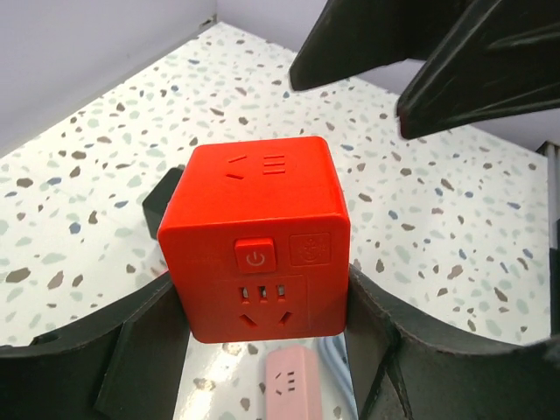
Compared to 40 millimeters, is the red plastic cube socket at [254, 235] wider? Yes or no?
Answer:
Yes
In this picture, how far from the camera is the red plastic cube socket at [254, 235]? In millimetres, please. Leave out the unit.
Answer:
103
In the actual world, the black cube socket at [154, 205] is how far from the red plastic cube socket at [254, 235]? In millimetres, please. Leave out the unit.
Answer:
251
